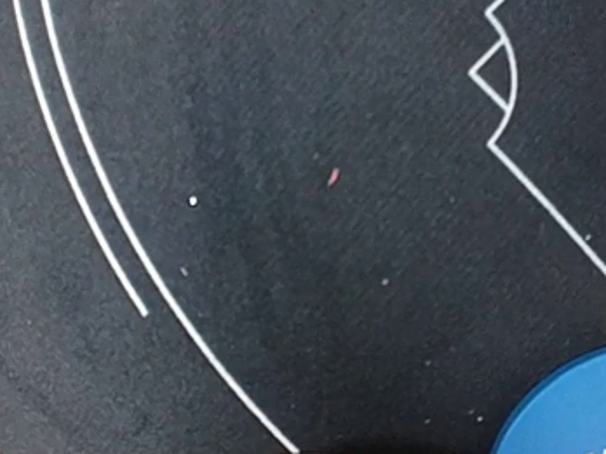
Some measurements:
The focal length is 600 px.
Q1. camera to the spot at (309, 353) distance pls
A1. 9.2 cm

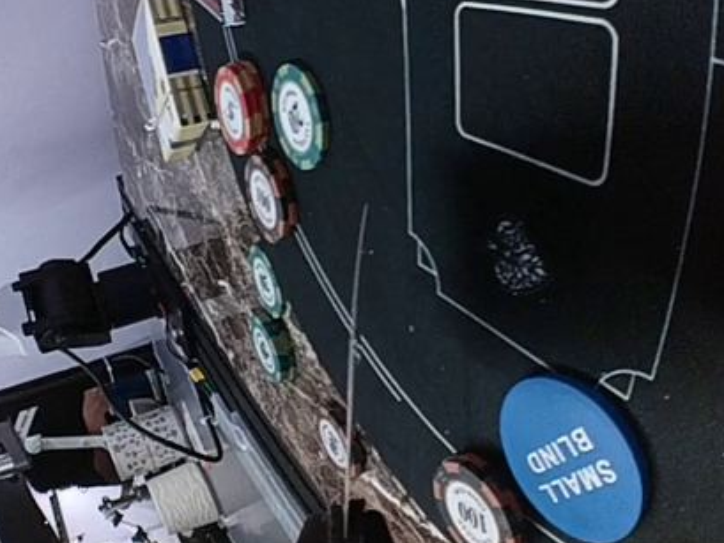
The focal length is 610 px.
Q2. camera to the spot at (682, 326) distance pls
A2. 10.6 cm

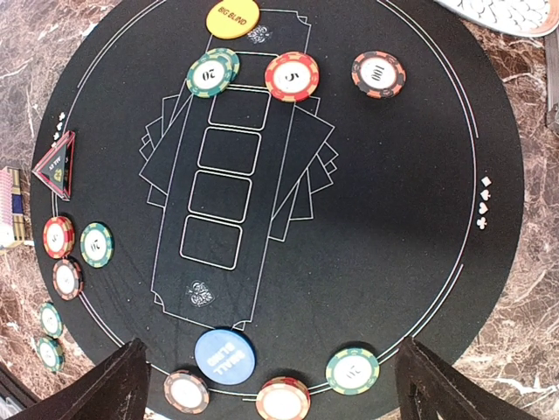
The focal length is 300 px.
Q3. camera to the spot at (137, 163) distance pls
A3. 23.7 cm

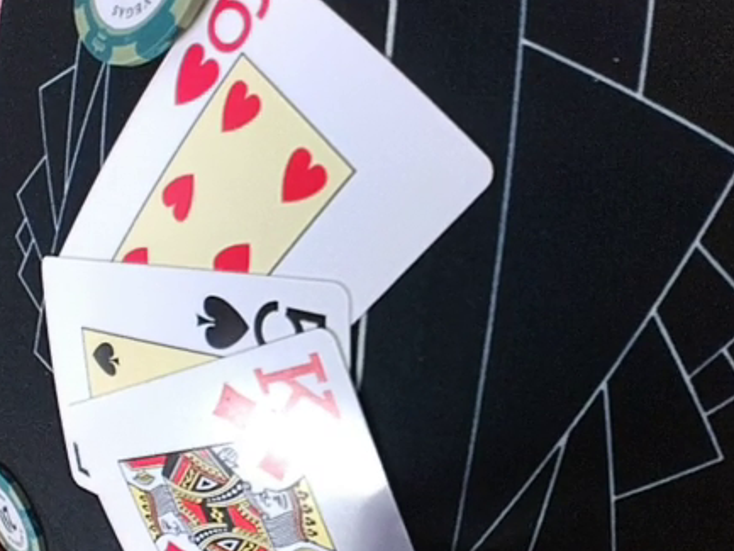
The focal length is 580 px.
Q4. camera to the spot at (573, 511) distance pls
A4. 8.1 cm

